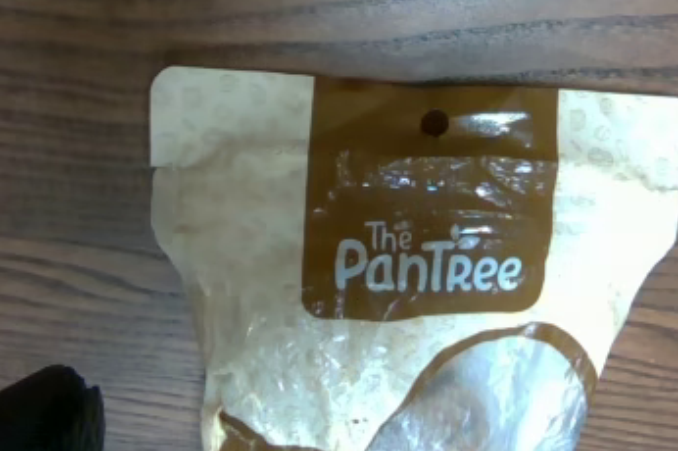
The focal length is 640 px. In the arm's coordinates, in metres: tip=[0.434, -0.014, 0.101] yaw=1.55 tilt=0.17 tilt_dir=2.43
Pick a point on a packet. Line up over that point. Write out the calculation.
Packet: at (416, 234)
Going straight down, the gripper lands at: (359, 209)
Error right in the picture ≈ 0.016 m
Error up in the picture ≈ -0.007 m
Picture right, in the arm's axes = (cos(yaw), sin(yaw)) = (cos(1.55), sin(1.55)) = (0.021, 1.000)
Picture up, in the arm's axes = (-sin(yaw), cos(yaw)) = (-1.000, 0.021)
Move = error right * picture right + error up * picture up = 0.016 * (0.021, 1.000) + (-0.007) * (-1.000, 0.021) = (0.007, 0.016) m
Goal = tip + move = (0.434, -0.014) + (0.007, 0.016) = (0.441, 0.002) m
Length of the move = sqrt(0.007^2 + 0.016^2) = 0.017 m
Lined up before moving (within 0.02 m)? 0.017 < 0.02, so yes
